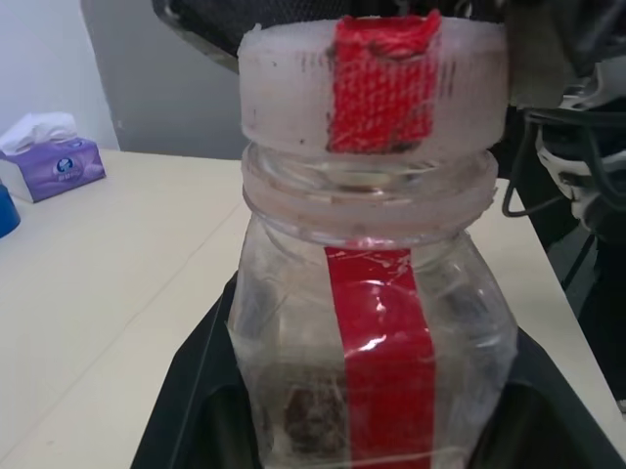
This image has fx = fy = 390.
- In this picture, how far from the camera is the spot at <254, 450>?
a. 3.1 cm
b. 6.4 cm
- b
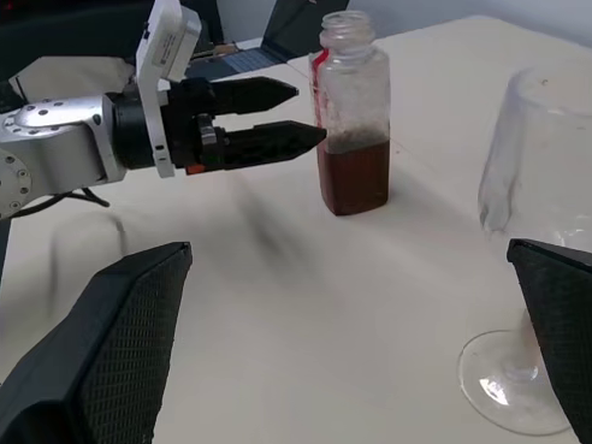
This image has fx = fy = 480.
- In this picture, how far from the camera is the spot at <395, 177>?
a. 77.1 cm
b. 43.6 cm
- b
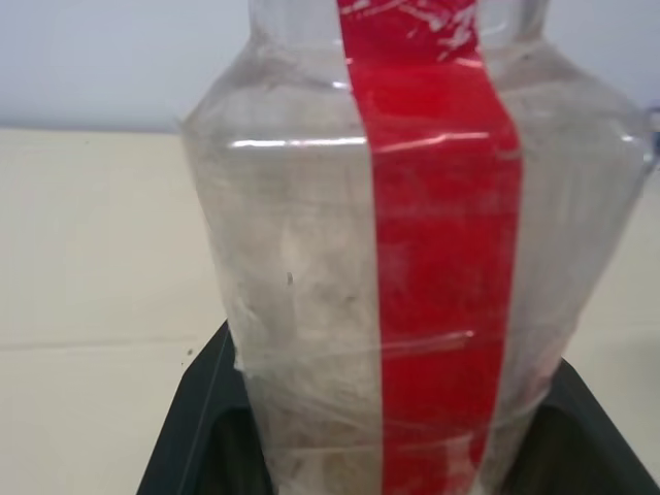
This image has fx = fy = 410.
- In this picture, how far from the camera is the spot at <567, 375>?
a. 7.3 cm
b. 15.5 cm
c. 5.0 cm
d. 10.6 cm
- a
